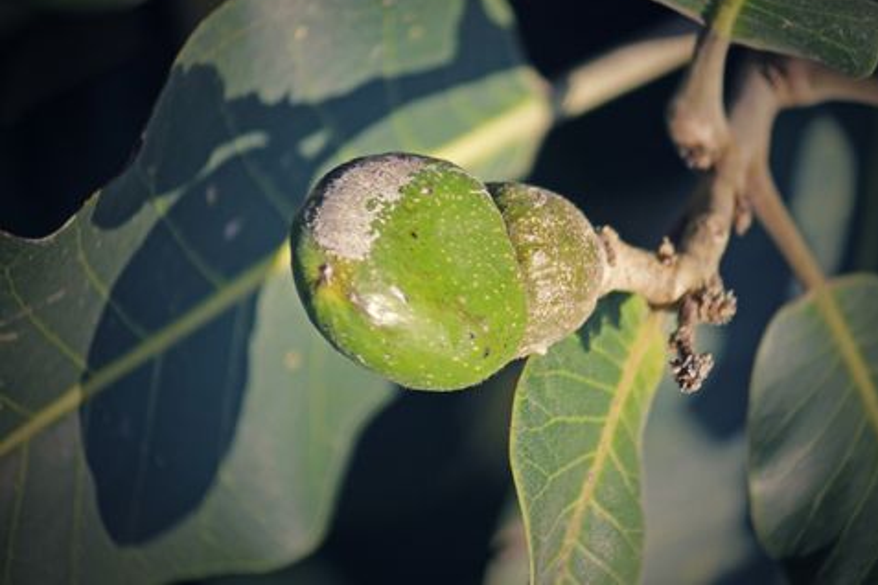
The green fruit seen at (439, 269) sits 8.1 in from the camera.
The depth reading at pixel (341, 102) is 11.9 in.
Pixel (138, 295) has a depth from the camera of 10.7 in.
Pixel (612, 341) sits 10.1 in from the camera.
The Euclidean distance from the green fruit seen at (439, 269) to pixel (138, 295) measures 3.4 in.
